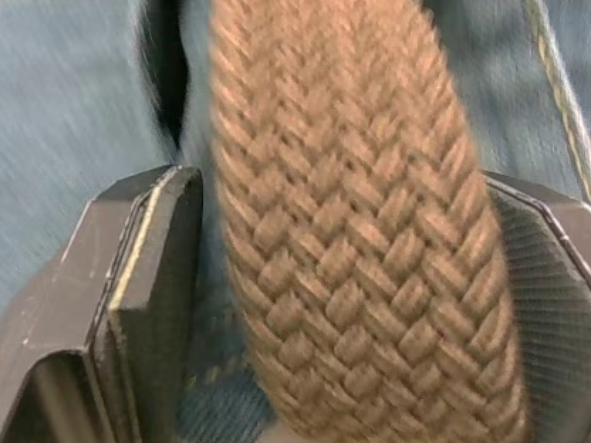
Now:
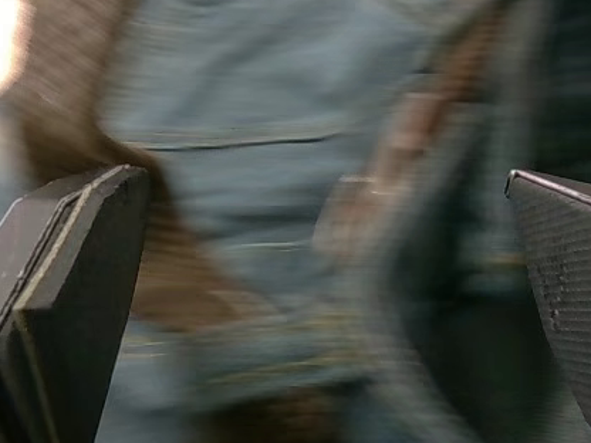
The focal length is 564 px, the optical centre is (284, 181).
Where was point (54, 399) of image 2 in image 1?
on the gripper
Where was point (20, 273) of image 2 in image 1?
on the gripper
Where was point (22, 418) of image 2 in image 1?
on the gripper
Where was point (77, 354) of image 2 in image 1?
on the gripper
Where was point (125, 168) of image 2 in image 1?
on the gripper
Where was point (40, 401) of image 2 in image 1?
on the gripper
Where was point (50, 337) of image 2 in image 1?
on the gripper
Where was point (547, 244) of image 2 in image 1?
on the gripper
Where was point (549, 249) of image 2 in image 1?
on the gripper
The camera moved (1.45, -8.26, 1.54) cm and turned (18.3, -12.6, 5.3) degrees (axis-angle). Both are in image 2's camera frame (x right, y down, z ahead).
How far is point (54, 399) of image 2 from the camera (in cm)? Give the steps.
In image 1: it moves with the camera, so can't triangulate
Depth ≈ 6.4 cm
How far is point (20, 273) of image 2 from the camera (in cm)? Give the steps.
In image 1: it moves with the camera, so can't triangulate
Depth ≈ 6.3 cm
